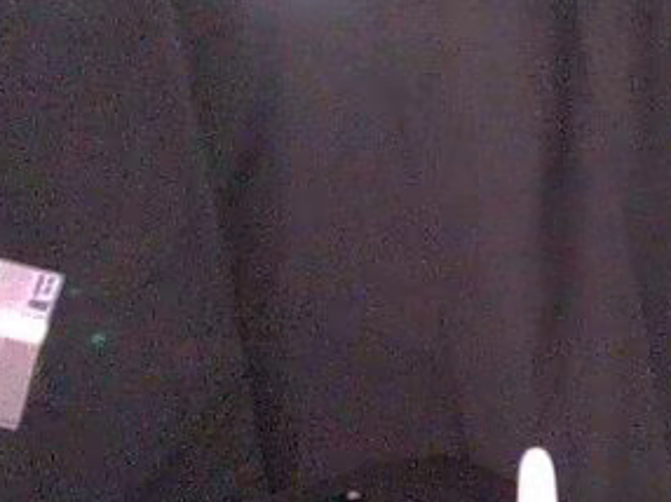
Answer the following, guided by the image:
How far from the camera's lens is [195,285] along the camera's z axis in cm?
81.7

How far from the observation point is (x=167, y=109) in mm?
794

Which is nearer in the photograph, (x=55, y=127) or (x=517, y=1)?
(x=55, y=127)

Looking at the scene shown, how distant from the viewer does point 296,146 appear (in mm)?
827

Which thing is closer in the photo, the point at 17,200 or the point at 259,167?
the point at 17,200

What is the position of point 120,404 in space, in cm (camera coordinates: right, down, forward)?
(-17.7, 13.0, 81.1)

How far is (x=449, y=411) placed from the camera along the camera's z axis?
884 mm

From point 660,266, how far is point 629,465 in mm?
201

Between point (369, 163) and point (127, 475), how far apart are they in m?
0.341

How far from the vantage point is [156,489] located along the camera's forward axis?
2.717ft

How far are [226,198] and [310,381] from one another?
18.2 centimetres

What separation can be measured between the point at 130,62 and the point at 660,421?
1.911 feet

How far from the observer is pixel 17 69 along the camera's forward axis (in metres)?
0.759

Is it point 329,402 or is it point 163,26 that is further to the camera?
point 329,402

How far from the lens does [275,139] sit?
821mm

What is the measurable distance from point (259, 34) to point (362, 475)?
405 mm

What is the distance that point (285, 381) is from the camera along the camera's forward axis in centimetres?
84.8

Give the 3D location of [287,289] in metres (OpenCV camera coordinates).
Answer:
(-0.040, 0.035, 0.840)

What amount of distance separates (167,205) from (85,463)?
0.227 metres

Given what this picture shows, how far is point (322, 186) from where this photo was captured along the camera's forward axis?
2.743 ft

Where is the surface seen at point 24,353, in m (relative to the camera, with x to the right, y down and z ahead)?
(-0.095, 0.032, 0.304)
